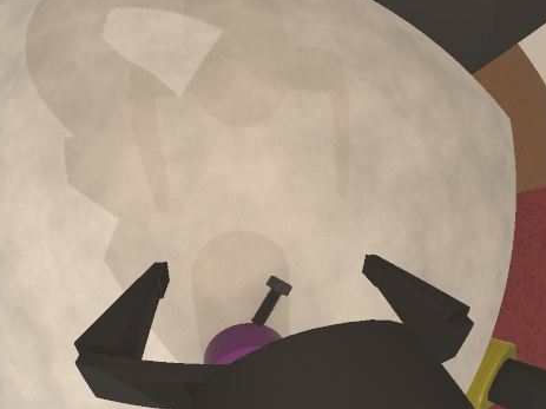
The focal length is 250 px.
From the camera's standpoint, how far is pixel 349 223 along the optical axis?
155mm

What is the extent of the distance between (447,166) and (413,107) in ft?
0.191

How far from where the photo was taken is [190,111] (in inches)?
5.58

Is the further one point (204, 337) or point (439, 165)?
point (439, 165)

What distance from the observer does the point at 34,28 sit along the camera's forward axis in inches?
4.67

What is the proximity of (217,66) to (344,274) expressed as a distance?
0.158 meters

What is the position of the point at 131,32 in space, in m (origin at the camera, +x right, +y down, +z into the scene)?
(-0.102, -0.134, 0.140)

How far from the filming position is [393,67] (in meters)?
0.188

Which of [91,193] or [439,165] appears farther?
[439,165]

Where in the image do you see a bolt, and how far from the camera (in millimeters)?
(270, 299), 129 millimeters

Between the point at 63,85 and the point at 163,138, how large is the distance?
9.9 cm

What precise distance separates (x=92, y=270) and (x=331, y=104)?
0.188 m

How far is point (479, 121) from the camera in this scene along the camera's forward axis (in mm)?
214

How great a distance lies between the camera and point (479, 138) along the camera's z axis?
208 millimetres

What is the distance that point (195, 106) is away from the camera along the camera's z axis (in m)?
0.143

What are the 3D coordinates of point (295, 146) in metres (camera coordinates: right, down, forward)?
(0.014, -0.035, 0.153)

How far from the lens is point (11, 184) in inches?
4.16
